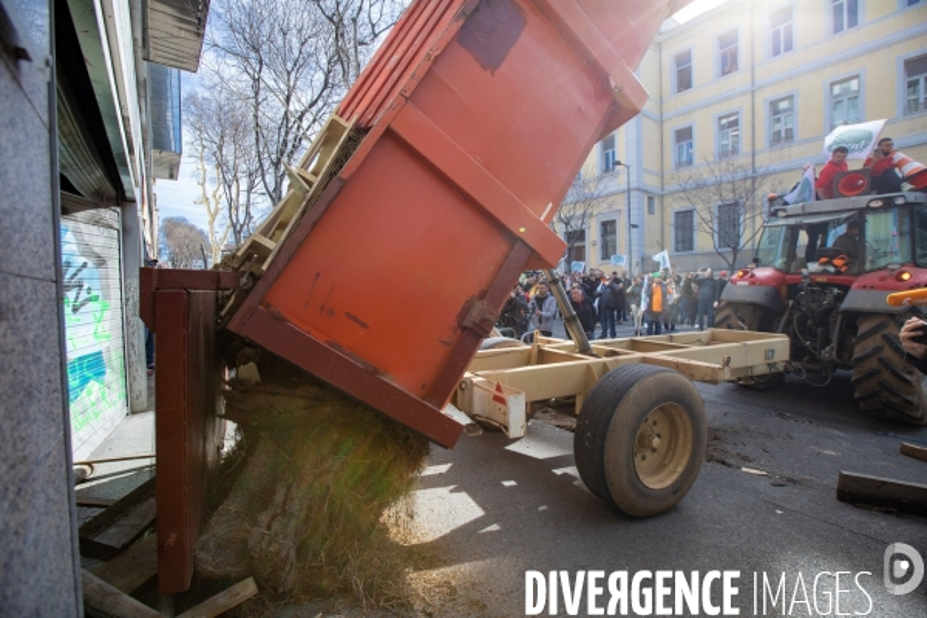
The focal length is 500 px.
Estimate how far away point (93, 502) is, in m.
3.15
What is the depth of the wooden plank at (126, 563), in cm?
230.3
